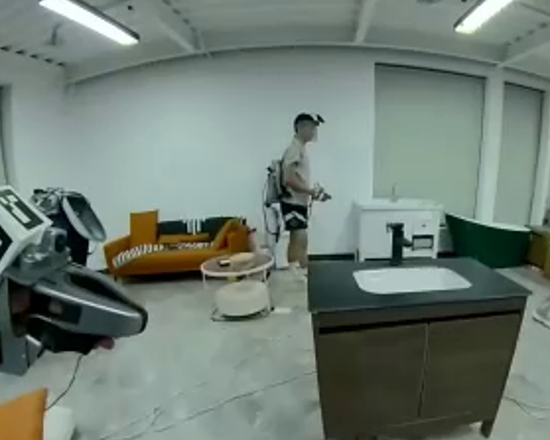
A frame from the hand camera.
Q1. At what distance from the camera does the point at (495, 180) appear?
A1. 3.41 m

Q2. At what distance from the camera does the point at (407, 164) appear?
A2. 3.72 m

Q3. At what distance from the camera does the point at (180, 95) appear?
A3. 4.10 m

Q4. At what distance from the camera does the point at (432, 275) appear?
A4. 1.05 m

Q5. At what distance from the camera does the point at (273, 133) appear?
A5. 3.92 m

